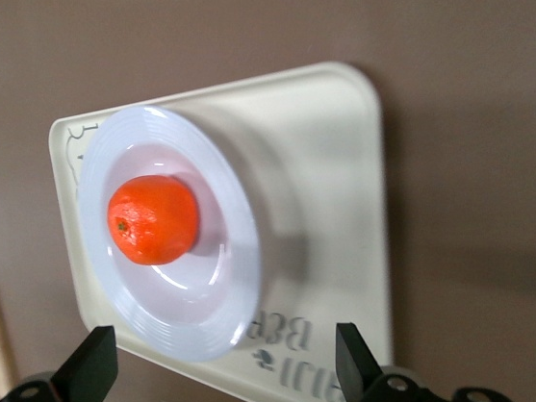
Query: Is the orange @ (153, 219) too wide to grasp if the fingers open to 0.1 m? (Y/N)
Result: N
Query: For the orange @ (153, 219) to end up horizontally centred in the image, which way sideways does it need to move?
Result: right
